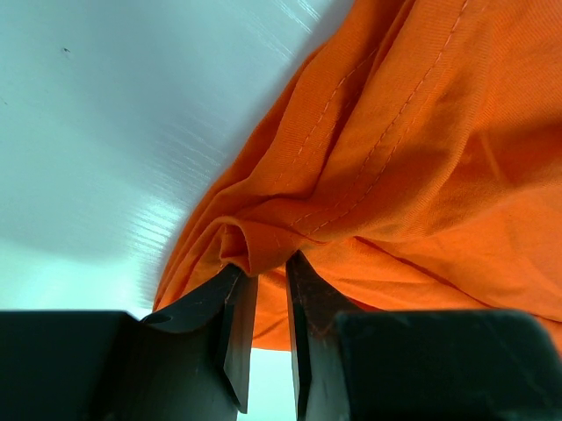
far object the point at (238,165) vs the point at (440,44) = The point at (238,165)
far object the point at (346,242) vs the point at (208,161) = The point at (346,242)
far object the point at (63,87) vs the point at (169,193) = The point at (169,193)
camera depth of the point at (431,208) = 130 millimetres
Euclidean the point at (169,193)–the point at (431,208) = 97 millimetres
